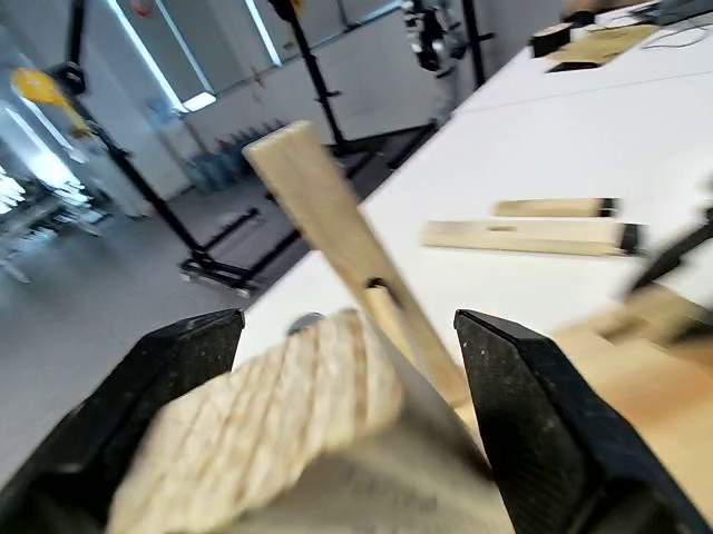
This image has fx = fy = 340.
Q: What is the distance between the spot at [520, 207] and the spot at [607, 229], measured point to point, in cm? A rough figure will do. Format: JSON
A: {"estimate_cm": 13}
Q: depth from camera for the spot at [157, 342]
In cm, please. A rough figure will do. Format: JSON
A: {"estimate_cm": 7}
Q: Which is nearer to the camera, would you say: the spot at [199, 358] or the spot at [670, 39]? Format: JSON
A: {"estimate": "spot at [199, 358]"}
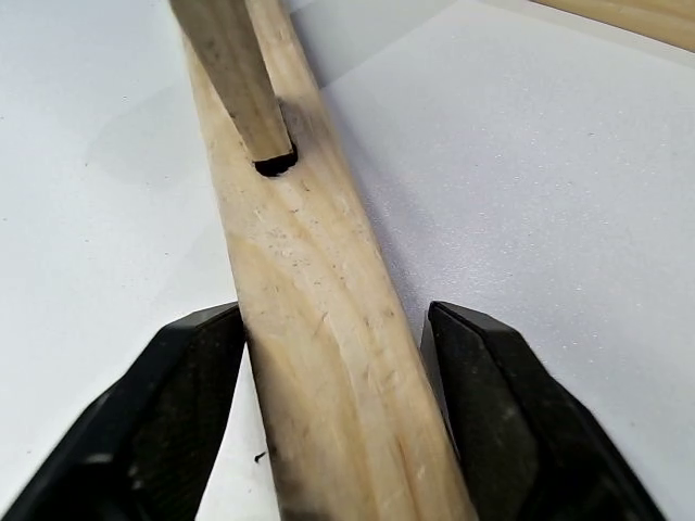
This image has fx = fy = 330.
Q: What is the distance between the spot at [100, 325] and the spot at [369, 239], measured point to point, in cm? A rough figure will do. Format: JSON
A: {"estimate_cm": 9}
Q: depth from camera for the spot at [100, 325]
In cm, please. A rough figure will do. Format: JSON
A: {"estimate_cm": 10}
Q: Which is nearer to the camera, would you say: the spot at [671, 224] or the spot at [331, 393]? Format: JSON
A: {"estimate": "spot at [331, 393]"}
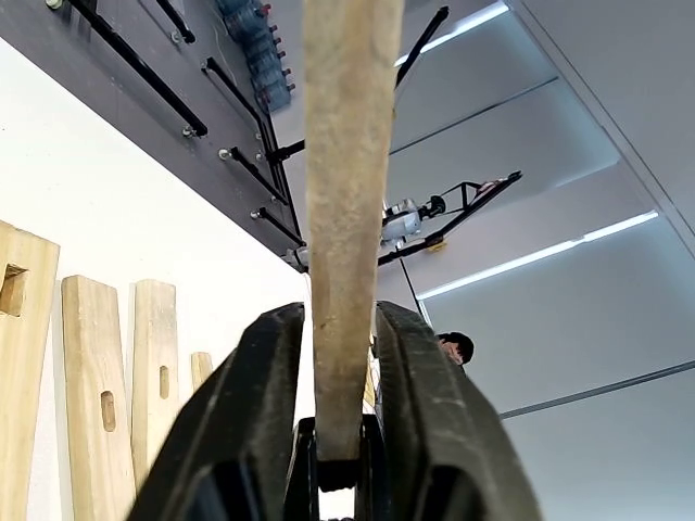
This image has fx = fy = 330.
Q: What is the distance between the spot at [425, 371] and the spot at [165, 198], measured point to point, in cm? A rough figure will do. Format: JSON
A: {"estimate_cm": 48}
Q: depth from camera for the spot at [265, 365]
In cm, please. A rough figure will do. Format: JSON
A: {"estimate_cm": 7}
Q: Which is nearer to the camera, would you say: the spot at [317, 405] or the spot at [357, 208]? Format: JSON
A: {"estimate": "spot at [357, 208]"}
